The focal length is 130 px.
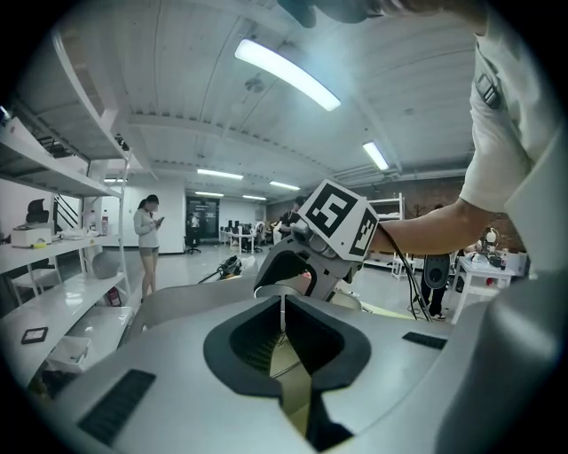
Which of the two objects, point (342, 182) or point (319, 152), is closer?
point (319, 152)

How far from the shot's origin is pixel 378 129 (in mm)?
1626

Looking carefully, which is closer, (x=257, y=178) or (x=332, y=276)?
(x=332, y=276)

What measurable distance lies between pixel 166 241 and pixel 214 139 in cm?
400.7

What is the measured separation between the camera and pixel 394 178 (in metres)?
3.052

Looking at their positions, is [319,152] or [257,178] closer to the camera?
[319,152]

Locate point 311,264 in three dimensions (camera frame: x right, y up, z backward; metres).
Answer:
(0.037, -0.047, -0.173)

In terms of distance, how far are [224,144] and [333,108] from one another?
7.807ft

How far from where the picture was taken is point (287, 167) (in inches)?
152.05

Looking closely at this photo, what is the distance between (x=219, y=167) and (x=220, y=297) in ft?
14.503

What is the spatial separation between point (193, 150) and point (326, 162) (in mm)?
3499

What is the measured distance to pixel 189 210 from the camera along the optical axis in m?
4.746

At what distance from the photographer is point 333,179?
4131 millimetres

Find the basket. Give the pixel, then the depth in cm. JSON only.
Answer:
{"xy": [177, 301], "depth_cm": 23.7}

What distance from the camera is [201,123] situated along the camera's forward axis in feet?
5.885

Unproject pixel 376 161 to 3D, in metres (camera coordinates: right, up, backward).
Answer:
(1.971, 1.428, -2.315)

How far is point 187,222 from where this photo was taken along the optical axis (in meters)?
4.797

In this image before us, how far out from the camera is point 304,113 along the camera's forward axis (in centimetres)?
174.1
